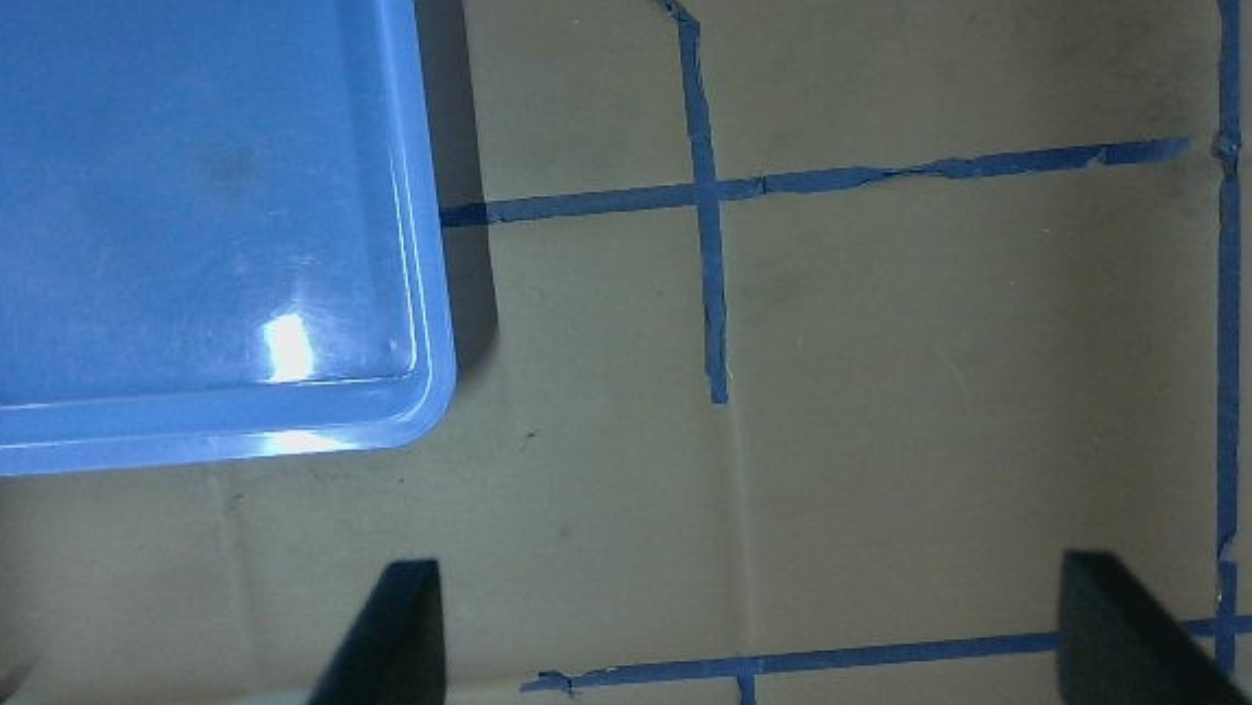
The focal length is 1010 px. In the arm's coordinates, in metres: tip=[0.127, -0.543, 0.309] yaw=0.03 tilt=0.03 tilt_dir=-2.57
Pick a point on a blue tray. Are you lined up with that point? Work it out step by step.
Blue tray: at (208, 278)
Spot straight below the gripper: (714, 265)
Offset right in the picture: about -0.237 m
Offset up in the picture: about -0.004 m
Picture right, in the arm's axes = (cos(yaw), sin(yaw)) = (cos(0.03), sin(0.03)) = (1.000, 0.030)
Picture up, in the arm's axes = (-sin(yaw), cos(yaw)) = (-0.030, 1.000)
Move = offset right * picture right + offset up * picture up = -0.237 * (1.000, 0.030) + (-0.004) * (-0.030, 1.000) = (-0.237, -0.011) m
New position = tip + move = (0.127, -0.543) + (-0.237, -0.011) = (-0.110, -0.554) m
Length of the move = sqrt((-0.237)^2 + (-0.011)^2) = 0.237 m
Lined up (within 0.02 m)? 0.237 >= 0.02, so no
